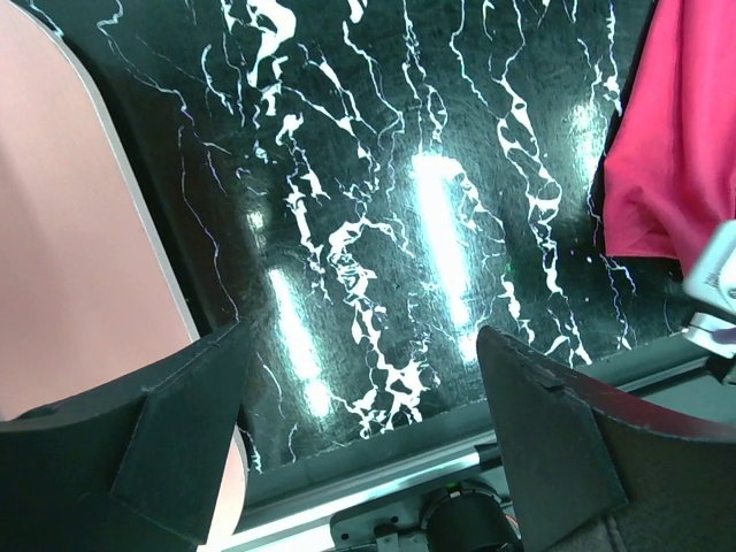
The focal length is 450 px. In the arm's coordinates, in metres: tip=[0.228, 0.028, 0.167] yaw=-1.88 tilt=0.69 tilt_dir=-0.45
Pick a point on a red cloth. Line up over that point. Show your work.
Red cloth: pixel (671, 161)
Going straight down, the gripper lands at: (338, 266)
Gap right in the image ≈ 0.227 m
Gap up in the image ≈ 0.075 m
Image right, in the arm's axes = (cos(yaw), sin(yaw)) = (cos(-1.88), sin(-1.88)) = (-0.304, -0.953)
Image up, in the arm's axes = (-sin(yaw), cos(yaw)) = (0.953, -0.304)
Move = gap right * image right + gap up * image up = 0.227 * (-0.304, -0.953) + 0.075 * (0.953, -0.304) = (0.002, -0.239) m
Goal = tip + move = (0.228, 0.028) + (0.002, -0.239) = (0.230, -0.211) m
Distance to move = sqrt(0.002^2 + (-0.239)^2) = 0.239 m
Lined up before moving (within 0.02 m)? 0.239 >= 0.02, so no
